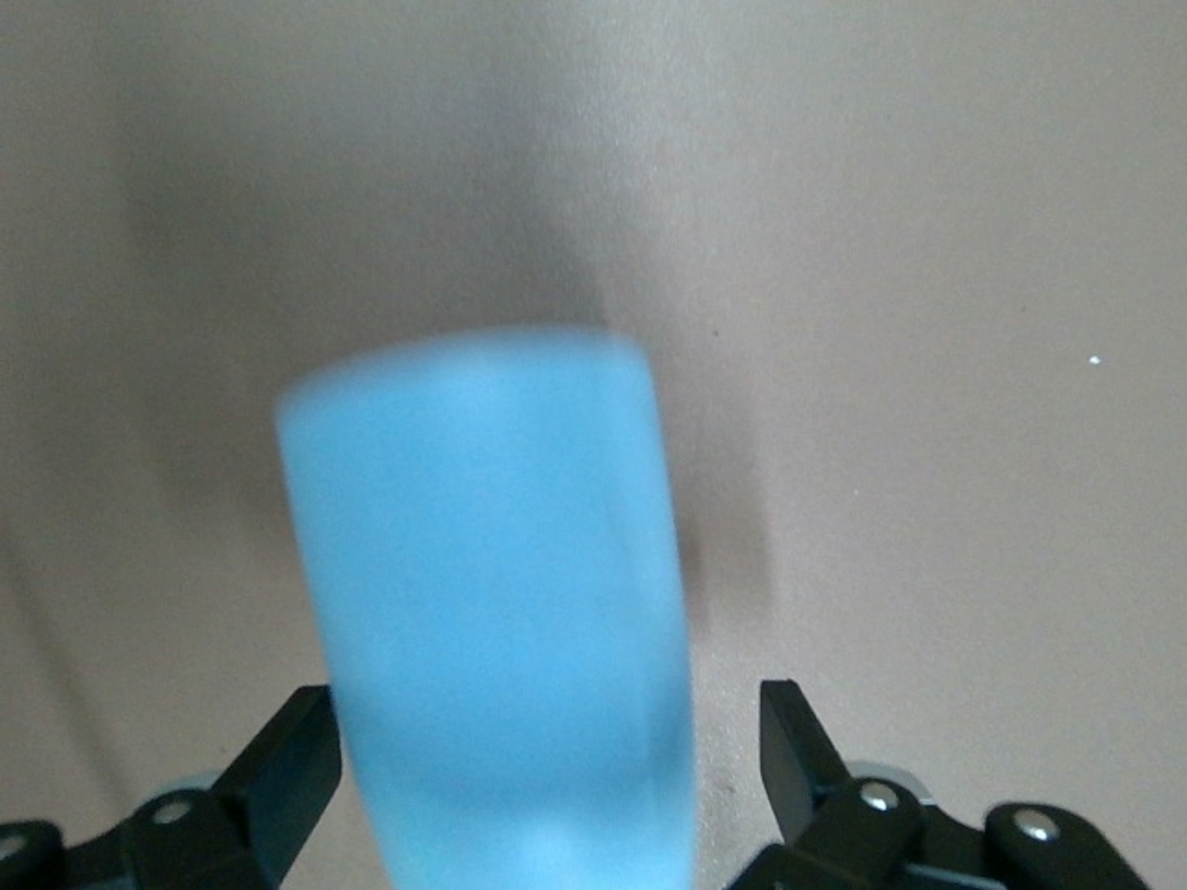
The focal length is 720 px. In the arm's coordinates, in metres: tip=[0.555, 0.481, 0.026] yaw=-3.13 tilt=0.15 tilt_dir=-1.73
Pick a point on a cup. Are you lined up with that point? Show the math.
Cup: at (475, 477)
Going straight down, the gripper lands at: (550, 709)
Gap right in the image ≈ -0.010 m
Gap up in the image ≈ 0.054 m
Image right, in the arm's axes = (cos(yaw), sin(yaw)) = (cos(-3.13), sin(-3.13)) = (-1.000, -0.012)
Image up, in the arm's axes = (-sin(yaw), cos(yaw)) = (0.012, -1.000)
Move = gap right × image right + gap up × image up = -0.010 × (-1.000, -0.012) + 0.054 × (0.012, -1.000) = (0.011, -0.054) m
Goal = tip + move = (0.555, 0.481) + (0.011, -0.054) = (0.566, 0.427) m
Length of the move = √(0.011² + (-0.054)²) = 0.055 m
Lined up (within 0.02 m)? 0.055 ≥ 0.02, so no
